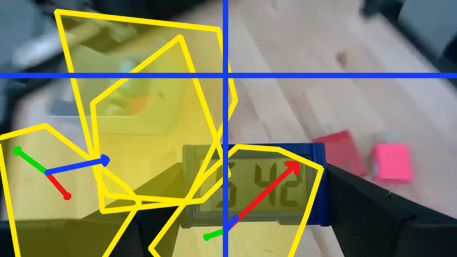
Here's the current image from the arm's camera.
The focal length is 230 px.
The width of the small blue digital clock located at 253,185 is 3 centimeters.
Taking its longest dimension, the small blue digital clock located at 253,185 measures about 6 centimeters.
